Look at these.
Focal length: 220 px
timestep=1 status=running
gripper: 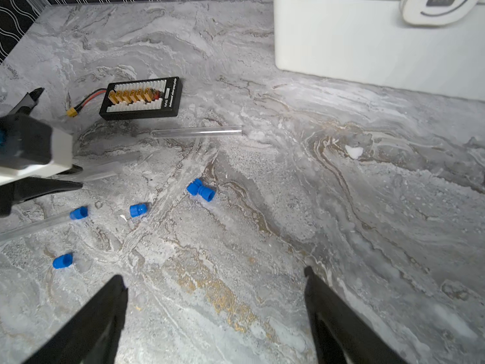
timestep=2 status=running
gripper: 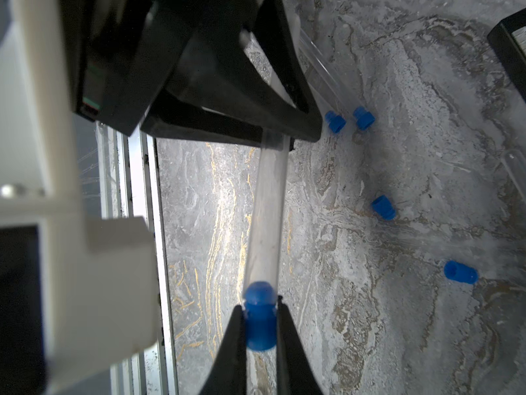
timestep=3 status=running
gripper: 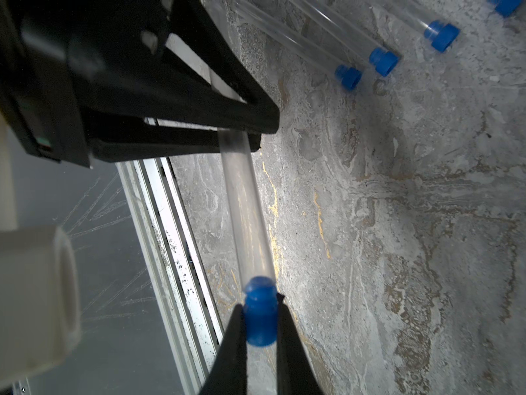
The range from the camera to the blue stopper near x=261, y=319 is 3.3 in.
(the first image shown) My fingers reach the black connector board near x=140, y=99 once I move 5.5 in left, 0.4 in up and 12.9 in forward.
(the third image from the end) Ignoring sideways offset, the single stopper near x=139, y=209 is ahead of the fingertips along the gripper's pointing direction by 7.3 in.
